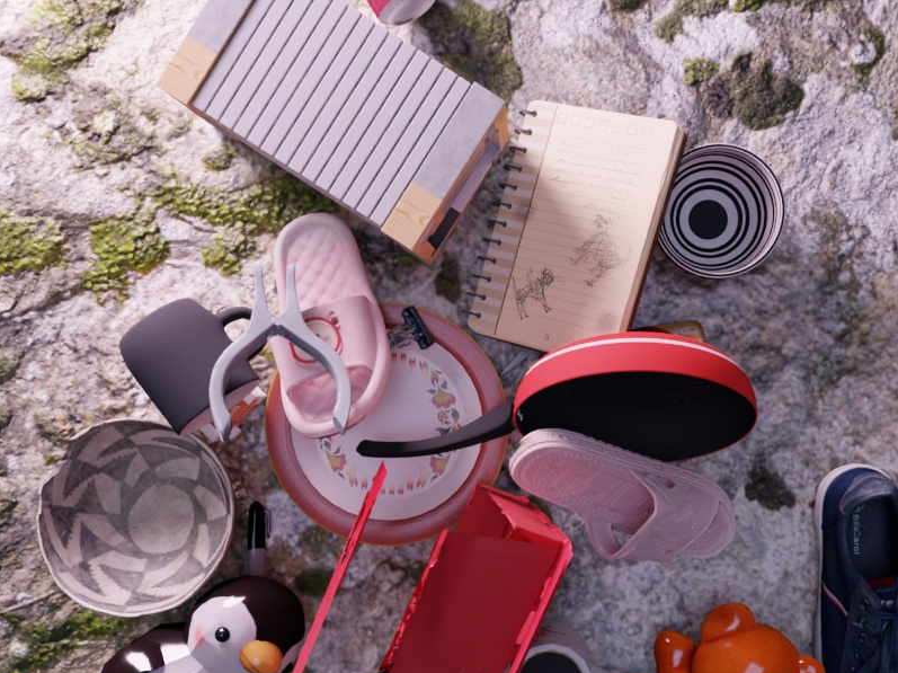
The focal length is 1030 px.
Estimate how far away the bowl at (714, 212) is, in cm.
95.4
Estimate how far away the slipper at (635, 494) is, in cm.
91.8
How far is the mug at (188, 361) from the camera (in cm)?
91.2
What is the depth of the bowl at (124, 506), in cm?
95.3
